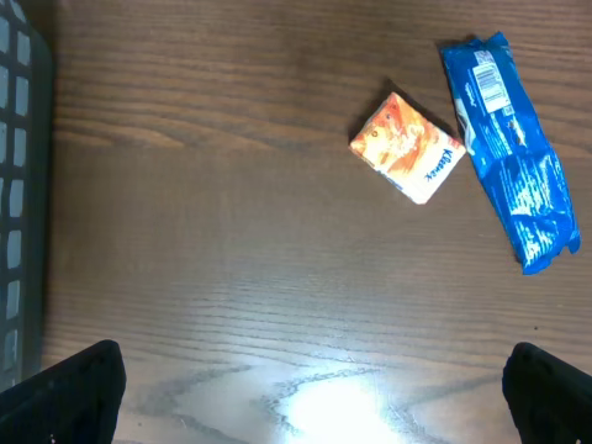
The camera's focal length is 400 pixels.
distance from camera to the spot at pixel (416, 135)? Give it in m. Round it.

0.29 metres

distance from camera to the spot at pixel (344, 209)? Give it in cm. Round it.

33 centimetres

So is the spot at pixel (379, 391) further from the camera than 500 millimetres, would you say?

no

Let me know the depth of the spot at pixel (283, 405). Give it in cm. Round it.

34 centimetres

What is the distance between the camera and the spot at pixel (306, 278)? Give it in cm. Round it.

33 centimetres

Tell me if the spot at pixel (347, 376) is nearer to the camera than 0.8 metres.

yes

